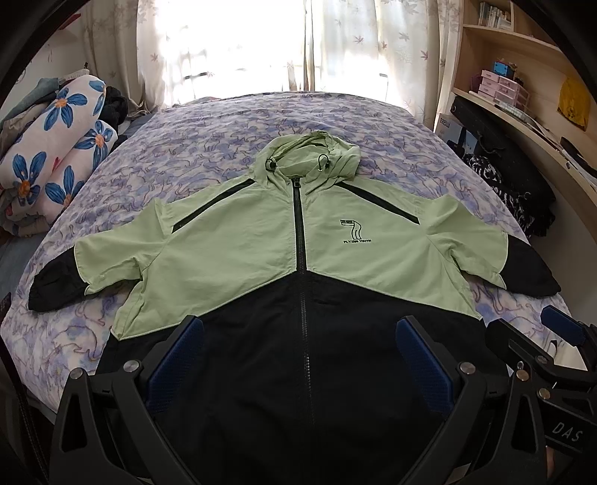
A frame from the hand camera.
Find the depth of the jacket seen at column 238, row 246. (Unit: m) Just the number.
0.376
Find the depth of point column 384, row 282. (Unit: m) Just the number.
0.319
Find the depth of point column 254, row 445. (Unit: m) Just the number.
0.175
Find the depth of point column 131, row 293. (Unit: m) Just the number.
0.291
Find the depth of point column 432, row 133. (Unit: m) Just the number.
0.755
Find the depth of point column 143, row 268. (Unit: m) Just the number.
0.306
